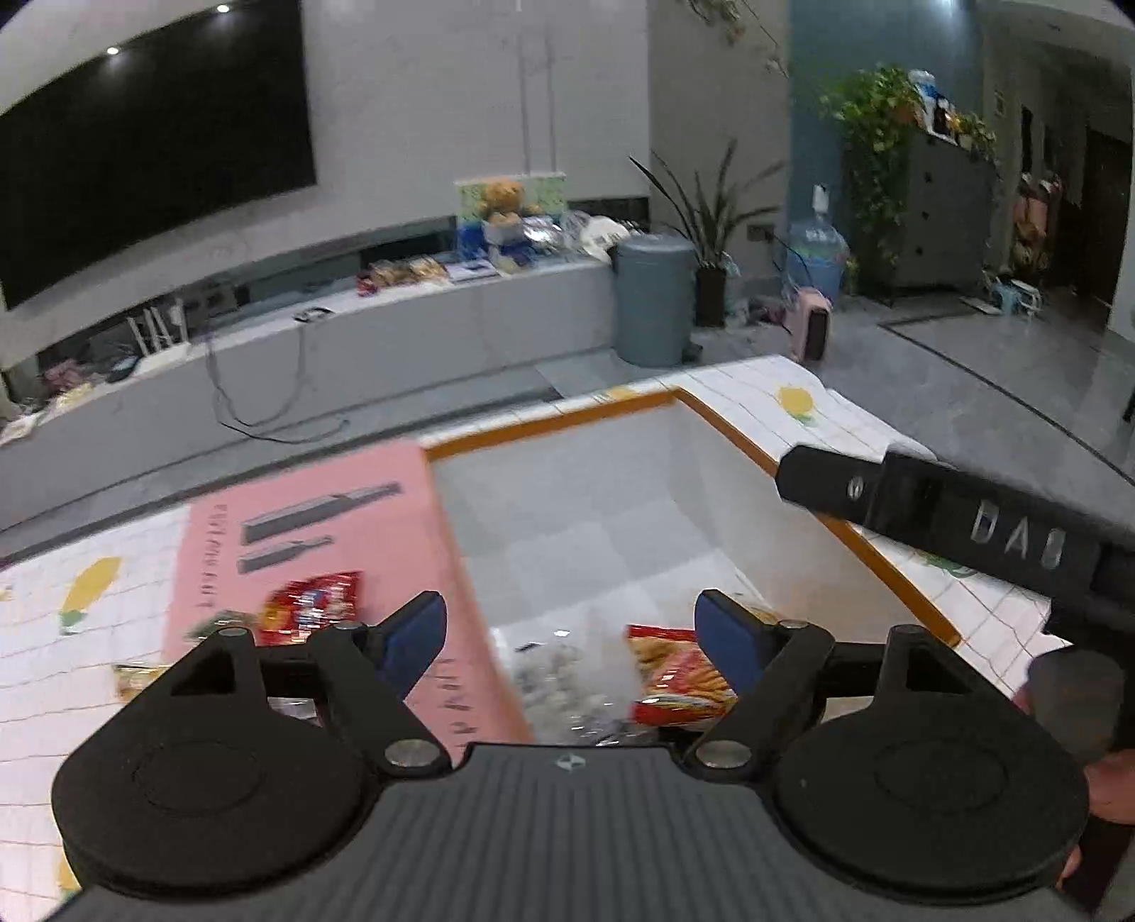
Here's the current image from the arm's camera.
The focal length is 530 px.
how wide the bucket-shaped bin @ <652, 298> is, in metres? 0.249 metres
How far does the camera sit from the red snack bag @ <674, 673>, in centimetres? 29.3 centimetres
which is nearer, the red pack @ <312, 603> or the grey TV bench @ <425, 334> the red pack
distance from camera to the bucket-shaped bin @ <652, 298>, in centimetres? 150.4 centimetres
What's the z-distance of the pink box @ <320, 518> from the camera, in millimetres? 465 millimetres
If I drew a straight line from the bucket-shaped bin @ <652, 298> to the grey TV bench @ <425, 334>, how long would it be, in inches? 26.7 inches
